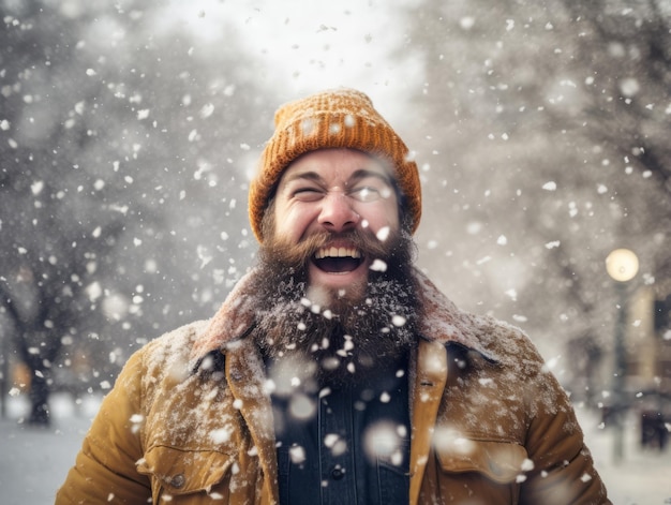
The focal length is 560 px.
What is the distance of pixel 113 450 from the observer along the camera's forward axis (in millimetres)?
2176

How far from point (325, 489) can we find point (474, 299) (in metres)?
14.4

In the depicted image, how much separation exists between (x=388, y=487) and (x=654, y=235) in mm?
9752

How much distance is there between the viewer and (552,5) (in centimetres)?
1070

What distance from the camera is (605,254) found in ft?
38.0

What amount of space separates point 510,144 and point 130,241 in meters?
9.06

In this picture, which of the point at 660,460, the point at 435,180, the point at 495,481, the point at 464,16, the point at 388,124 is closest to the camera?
the point at 495,481

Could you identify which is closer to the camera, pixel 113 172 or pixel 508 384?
pixel 508 384

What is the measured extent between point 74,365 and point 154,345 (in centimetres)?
1310

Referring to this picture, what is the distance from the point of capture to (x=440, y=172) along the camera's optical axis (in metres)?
14.6

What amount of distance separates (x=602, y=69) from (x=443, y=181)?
5.19m

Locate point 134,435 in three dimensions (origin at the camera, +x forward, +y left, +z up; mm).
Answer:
(2170, 786, -717)

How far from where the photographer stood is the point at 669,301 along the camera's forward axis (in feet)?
39.5

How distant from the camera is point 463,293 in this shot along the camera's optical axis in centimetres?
1574

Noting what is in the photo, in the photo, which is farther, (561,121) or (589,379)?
(589,379)

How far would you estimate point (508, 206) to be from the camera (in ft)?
42.9

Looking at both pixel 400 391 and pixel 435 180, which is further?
pixel 435 180

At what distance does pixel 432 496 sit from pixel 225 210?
13.7 meters

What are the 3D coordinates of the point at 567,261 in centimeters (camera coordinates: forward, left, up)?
(1222, -511, -19)

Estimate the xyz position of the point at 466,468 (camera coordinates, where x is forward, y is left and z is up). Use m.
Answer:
(2.02, -0.48, -0.79)

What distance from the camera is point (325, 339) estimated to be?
2.39m

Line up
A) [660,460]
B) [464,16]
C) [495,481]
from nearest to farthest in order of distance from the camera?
[495,481] → [660,460] → [464,16]

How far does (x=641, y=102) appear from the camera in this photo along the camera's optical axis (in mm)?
9562
